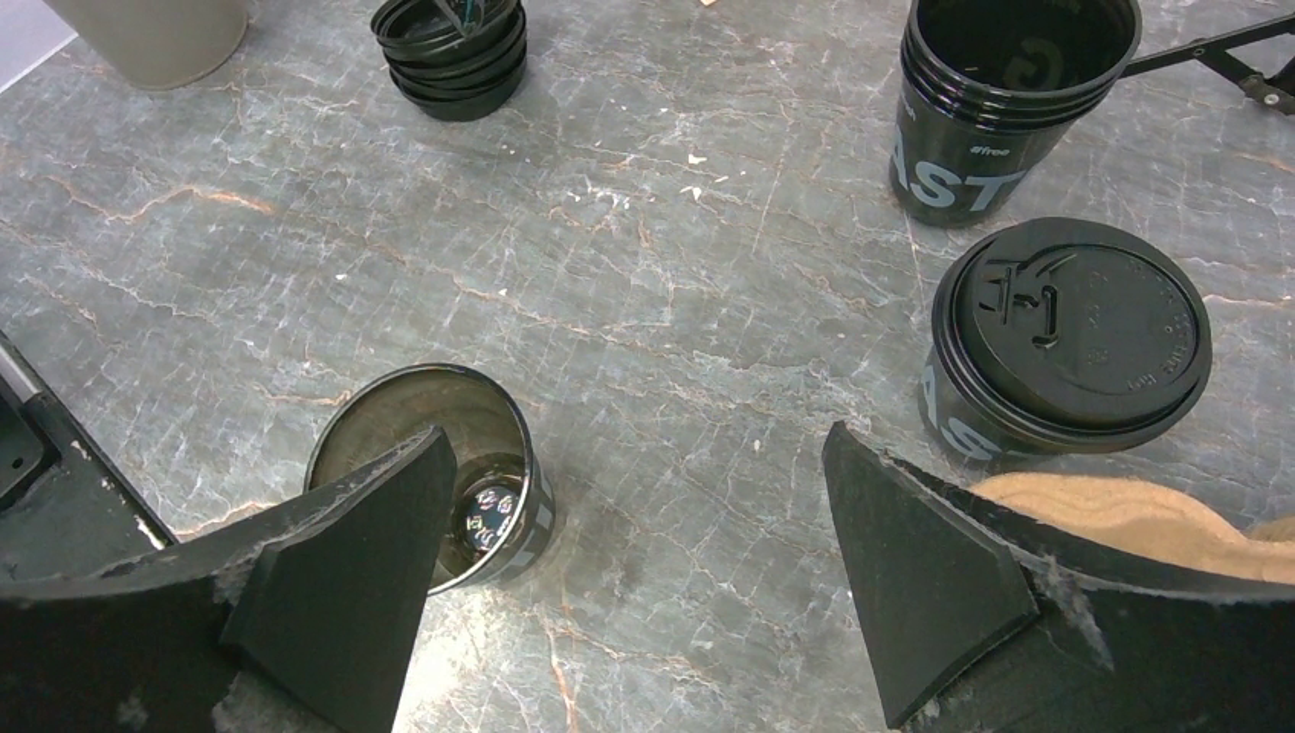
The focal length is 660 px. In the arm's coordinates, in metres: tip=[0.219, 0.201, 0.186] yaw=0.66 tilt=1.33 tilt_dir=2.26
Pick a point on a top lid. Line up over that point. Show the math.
Top lid: pixel (1081, 321)
Going straight down, the gripper lands at: (686, 563)
Gap right in the picture ≈ 0.146 m
Gap up in the picture ≈ 0.063 m
Picture right, in the arm's axes = (cos(yaw), sin(yaw)) = (cos(0.66), sin(0.66)) = (0.790, 0.613)
Picture up, in the arm's axes = (-sin(yaw), cos(yaw)) = (-0.613, 0.790)
Move = gap right × picture right + gap up × picture up = 0.146 × (0.790, 0.613) + 0.063 × (-0.613, 0.790) = (0.077, 0.139) m
New position = tip + move = (0.219, 0.201) + (0.077, 0.139) = (0.296, 0.340) m
Length of the move = √(0.077² + 0.139²) = 0.159 m
Lined up to begin with (within 0.02 m)? 0.159 ≥ 0.02, so no
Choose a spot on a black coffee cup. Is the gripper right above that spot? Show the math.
Black coffee cup: pixel (1013, 64)
Going straight down, the gripper lands at: (686, 563)
Gap right in the picture ≈ 0.174 m
Gap up in the picture ≈ 0.226 m
Picture right, in the arm's axes = (cos(yaw), sin(yaw)) = (cos(0.66), sin(0.66)) = (0.790, 0.613)
Picture up, in the arm's axes = (-sin(yaw), cos(yaw)) = (-0.613, 0.790)
Move = gap right × picture right + gap up × picture up = 0.174 × (0.790, 0.613) + 0.226 × (-0.613, 0.790) = (-0.001, 0.285) m
New position = tip + move = (0.219, 0.201) + (-0.001, 0.285) = (0.218, 0.486) m
Length of the move = √((-0.001)² + 0.285²) = 0.285 m
Lined up (within 0.02 m)? 0.285 ≥ 0.02, so no
